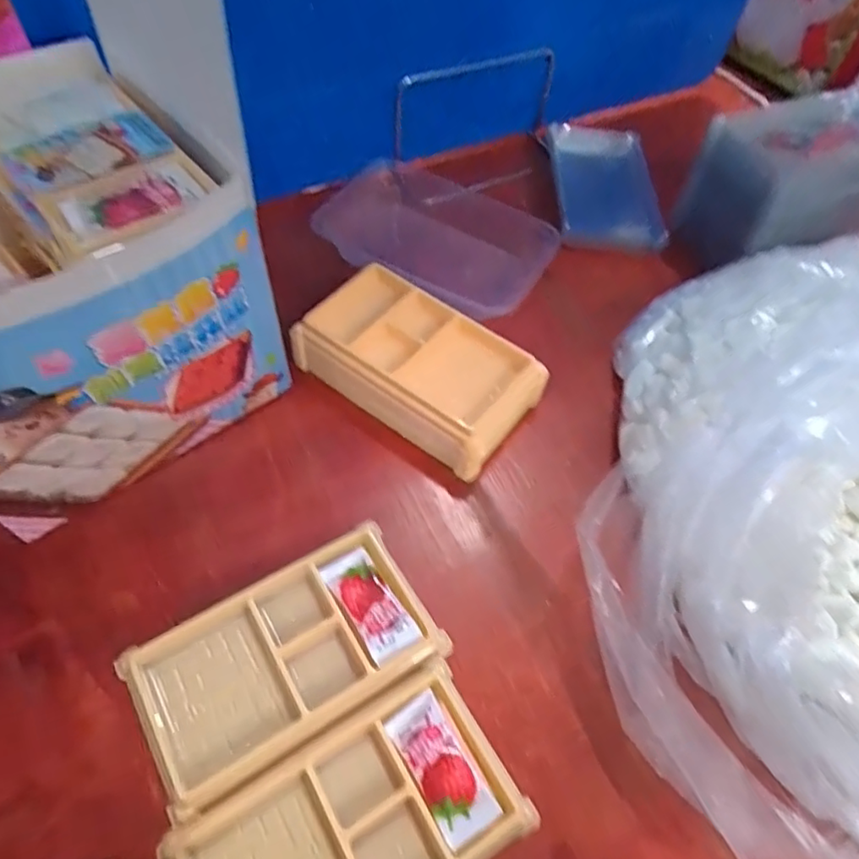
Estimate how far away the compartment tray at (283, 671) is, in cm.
28.3
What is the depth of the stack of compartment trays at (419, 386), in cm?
37.4
